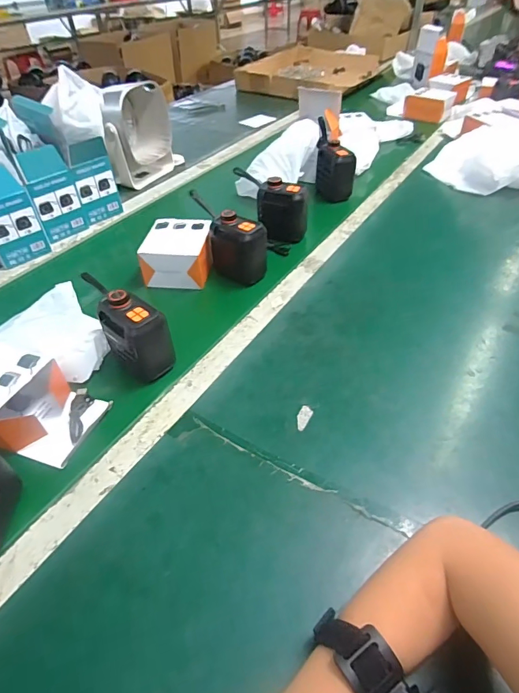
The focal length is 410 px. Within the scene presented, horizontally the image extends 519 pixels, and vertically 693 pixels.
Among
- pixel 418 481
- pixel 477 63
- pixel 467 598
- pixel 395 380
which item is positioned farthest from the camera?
pixel 477 63

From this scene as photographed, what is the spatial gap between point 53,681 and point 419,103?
1621 millimetres

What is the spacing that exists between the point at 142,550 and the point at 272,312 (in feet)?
1.24

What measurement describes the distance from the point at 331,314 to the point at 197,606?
41.6cm

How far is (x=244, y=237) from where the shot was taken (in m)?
0.65

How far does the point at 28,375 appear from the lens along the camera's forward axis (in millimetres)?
465

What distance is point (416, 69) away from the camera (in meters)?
1.66

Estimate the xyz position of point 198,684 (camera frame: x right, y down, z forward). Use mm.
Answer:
(-45, 252, 287)

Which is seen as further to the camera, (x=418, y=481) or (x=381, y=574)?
(x=418, y=481)

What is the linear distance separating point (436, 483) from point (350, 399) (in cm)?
13.3

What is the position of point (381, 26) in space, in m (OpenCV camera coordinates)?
(0.563, -1.466, 1.986)

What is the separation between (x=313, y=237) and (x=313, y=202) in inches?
3.03

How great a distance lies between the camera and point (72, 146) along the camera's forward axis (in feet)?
2.44

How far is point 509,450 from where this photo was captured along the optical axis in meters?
0.43

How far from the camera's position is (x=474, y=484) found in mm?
398

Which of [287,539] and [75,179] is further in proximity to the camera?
[75,179]

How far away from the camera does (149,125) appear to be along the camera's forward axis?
3.320 ft

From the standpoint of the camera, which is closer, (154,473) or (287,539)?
(287,539)

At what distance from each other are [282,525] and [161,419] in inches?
7.51

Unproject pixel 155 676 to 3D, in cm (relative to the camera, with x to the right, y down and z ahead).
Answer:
(-7.8, 24.9, 29.2)

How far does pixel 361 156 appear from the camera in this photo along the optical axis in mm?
1057

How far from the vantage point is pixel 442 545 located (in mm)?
299

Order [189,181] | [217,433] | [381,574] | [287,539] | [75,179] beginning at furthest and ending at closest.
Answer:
[189,181]
[75,179]
[217,433]
[287,539]
[381,574]
